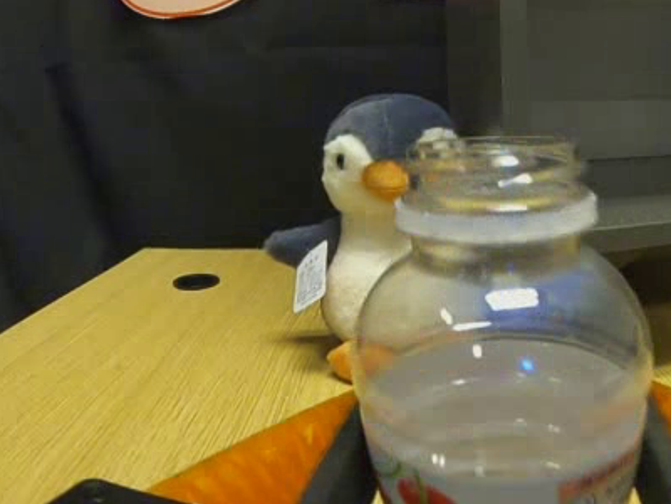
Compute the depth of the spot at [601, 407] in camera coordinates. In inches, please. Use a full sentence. The estimated depth of the spot at [601, 407] from the camera is 3.7 in.
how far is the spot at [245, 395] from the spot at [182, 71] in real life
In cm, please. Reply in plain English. Straight-line distance, the spot at [182, 71] to the spot at [245, 395]: 51.3 cm.
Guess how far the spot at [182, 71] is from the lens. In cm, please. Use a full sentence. The depth of the spot at [182, 71] is 68.2 cm.
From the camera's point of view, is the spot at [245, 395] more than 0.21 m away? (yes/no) yes
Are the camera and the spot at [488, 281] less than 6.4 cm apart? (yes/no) no
